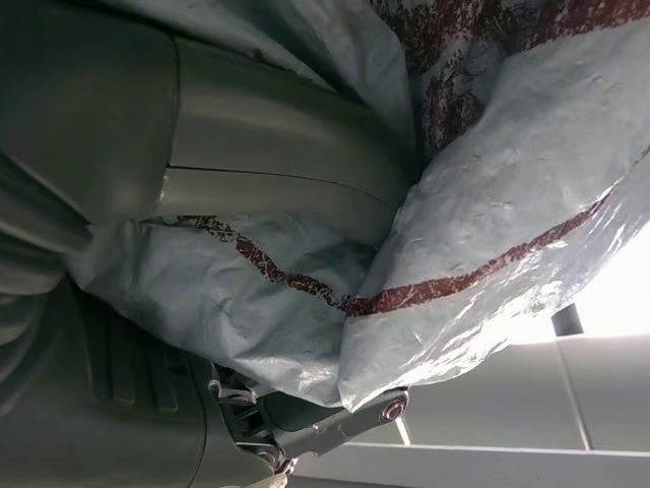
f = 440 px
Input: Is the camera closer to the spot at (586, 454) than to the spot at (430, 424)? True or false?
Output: true
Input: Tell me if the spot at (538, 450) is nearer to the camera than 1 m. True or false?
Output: false
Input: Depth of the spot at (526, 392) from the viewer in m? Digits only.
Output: 1.74
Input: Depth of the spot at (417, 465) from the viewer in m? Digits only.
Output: 2.18
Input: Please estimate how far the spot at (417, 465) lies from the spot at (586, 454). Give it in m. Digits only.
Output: 0.84
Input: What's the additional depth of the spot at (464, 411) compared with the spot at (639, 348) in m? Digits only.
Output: 0.49
